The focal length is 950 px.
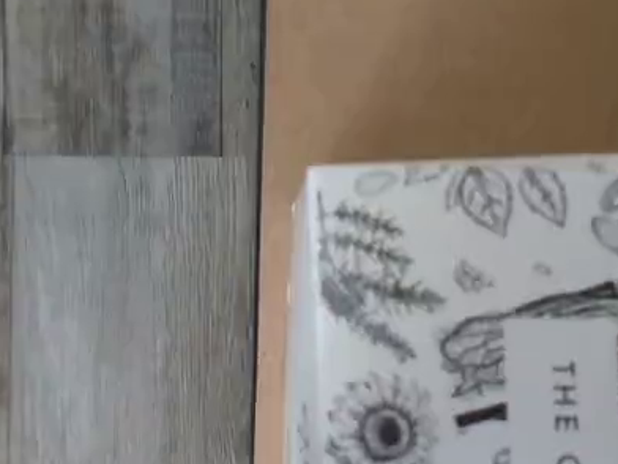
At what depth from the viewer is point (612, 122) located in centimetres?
31.1

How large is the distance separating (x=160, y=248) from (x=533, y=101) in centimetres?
15.8

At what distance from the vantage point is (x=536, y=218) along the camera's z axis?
0.13m

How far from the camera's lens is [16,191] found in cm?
37.7

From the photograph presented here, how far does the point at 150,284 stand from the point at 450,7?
6.35 inches

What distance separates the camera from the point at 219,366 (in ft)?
1.25

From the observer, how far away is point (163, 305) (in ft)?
1.25

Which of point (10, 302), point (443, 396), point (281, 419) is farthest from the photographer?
point (10, 302)

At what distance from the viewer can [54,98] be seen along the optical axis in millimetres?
378

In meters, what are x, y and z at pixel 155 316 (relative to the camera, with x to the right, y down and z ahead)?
(-0.061, 0.034, 0.380)

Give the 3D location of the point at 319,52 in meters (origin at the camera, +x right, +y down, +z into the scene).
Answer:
(0.003, -0.059, 0.308)

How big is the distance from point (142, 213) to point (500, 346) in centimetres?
27.2

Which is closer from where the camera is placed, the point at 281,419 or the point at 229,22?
the point at 281,419

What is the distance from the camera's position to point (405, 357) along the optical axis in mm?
126

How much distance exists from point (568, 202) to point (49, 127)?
0.950 ft

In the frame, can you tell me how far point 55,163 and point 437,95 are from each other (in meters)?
0.16

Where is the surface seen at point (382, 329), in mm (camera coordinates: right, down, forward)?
(10, 13, 126)

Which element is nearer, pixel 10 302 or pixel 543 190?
pixel 543 190

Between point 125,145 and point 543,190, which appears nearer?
point 543,190

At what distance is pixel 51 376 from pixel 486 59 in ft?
0.68

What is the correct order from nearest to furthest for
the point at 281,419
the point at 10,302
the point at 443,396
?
the point at 443,396, the point at 281,419, the point at 10,302

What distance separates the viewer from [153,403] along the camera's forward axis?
38.0 cm

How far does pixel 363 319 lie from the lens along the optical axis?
126 millimetres
